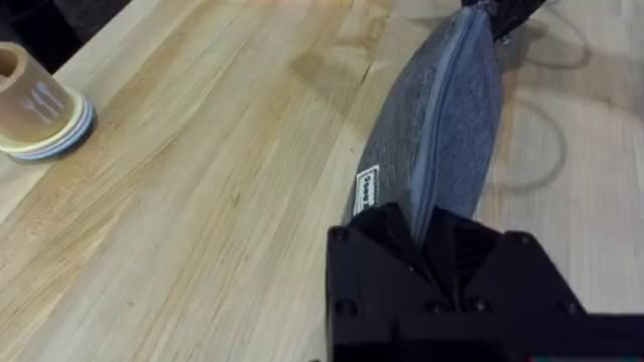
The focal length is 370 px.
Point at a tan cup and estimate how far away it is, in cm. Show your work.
Pixel: (36, 104)
Opposite edges: (37, 61), (37, 142)
Span in the image = 142 − 61 = 81 px
Real span ≈ 6.5 cm
Depth = focal length × real span / span in the image = 370 × 6.5 / 81 = 29.7 cm
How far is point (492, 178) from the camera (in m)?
0.283
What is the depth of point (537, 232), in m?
0.257
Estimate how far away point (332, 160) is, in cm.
30.2
